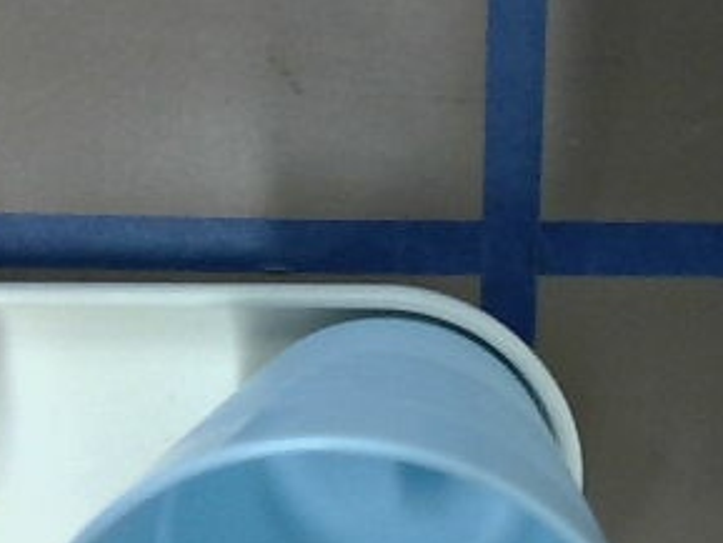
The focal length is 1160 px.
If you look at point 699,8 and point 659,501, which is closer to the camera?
point 699,8

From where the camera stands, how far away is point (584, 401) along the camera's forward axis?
0.687 feet

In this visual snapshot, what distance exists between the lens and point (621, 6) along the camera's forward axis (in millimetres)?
191

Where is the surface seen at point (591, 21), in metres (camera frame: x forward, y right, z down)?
(0.192, 0.038, -0.042)

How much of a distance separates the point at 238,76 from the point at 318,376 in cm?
6.3

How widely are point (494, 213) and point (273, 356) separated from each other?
0.05 m

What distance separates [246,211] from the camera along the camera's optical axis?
206 millimetres

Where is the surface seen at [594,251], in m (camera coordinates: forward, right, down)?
(0.202, 0.041, -0.004)

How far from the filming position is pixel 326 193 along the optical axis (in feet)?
0.67

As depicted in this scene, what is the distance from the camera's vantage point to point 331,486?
0.701ft

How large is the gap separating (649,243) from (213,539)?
0.294 ft

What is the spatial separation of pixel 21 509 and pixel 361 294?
0.08m

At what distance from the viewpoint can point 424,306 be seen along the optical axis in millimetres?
198

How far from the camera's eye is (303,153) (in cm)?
20.2

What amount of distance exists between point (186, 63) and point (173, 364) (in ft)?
0.17

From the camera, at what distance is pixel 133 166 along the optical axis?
206mm

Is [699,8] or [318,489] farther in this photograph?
[318,489]

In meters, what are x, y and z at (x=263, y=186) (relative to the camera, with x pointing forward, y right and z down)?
(0.205, -0.017, -0.015)

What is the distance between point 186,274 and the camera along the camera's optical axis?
0.21 m

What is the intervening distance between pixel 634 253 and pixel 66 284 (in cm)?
10.0
